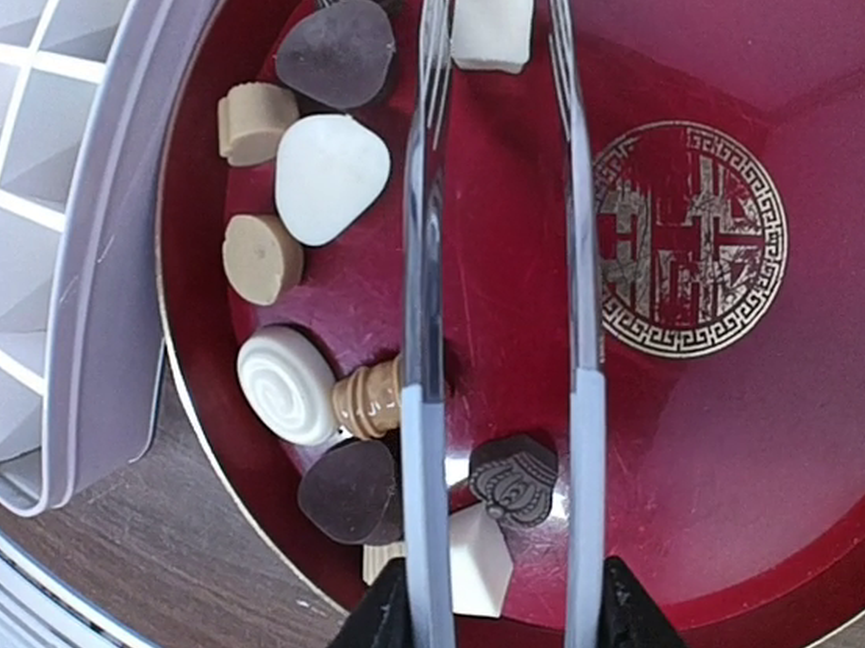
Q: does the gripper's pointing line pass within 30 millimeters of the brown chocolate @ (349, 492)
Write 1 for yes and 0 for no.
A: 0
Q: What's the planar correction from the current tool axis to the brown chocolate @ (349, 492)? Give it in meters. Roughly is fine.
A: left by 0.04 meters / down by 0.02 meters
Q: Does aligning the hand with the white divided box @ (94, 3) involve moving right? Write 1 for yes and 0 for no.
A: 0
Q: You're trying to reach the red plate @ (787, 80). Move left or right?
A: right
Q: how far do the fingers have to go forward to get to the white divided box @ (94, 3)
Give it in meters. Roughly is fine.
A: 0.08 meters
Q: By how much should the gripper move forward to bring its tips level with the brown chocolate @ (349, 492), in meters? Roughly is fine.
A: 0.04 meters
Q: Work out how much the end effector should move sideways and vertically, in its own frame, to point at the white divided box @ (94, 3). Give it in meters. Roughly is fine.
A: left by 0.13 meters / up by 0.12 meters
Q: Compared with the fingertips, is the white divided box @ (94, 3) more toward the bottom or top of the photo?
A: top
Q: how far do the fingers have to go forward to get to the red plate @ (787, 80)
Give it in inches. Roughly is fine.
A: 4 inches
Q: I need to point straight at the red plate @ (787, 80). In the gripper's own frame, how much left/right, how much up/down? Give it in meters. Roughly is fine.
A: right by 0.09 meters / up by 0.09 meters
